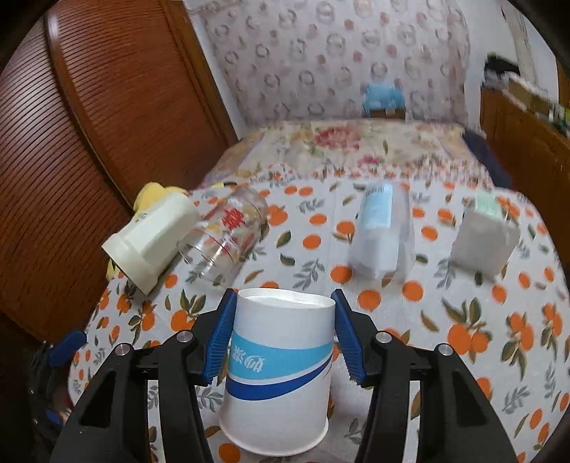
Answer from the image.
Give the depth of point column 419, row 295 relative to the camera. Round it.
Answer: Depth: 0.16 meters.
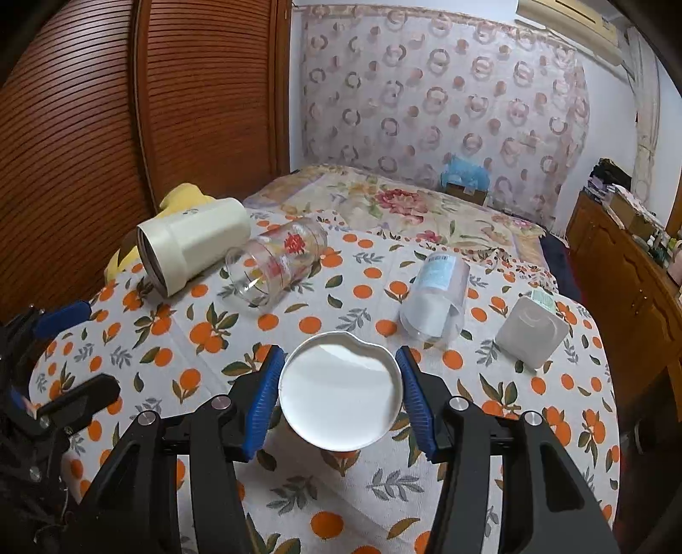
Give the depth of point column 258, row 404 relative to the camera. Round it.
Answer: Depth: 0.08 meters.
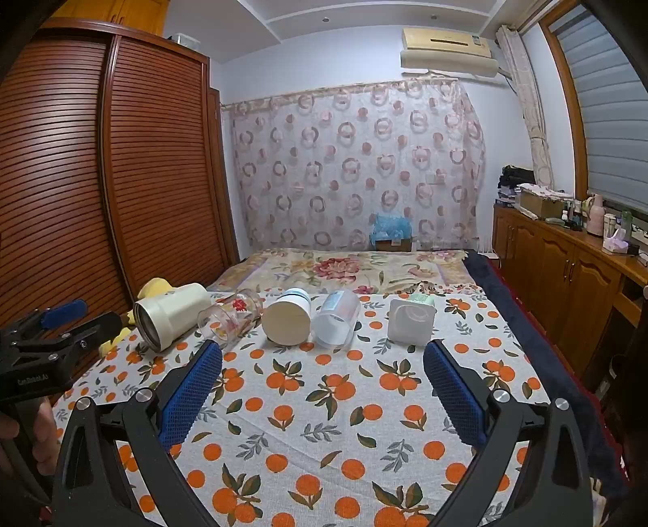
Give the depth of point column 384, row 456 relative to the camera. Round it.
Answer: Depth: 0.18 meters.
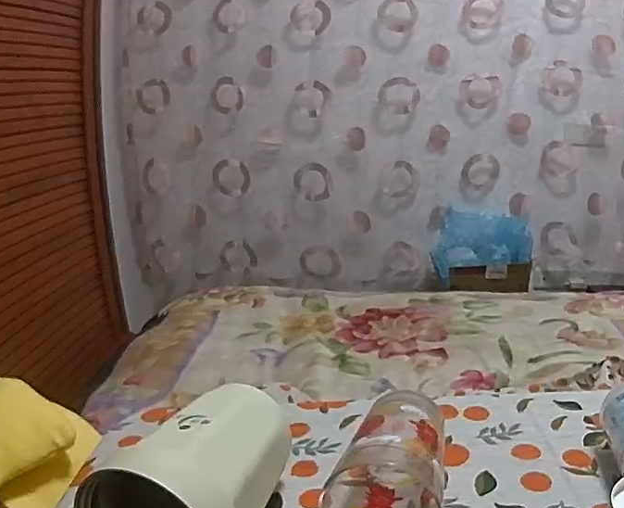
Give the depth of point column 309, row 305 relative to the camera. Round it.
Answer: Depth: 1.50 meters.
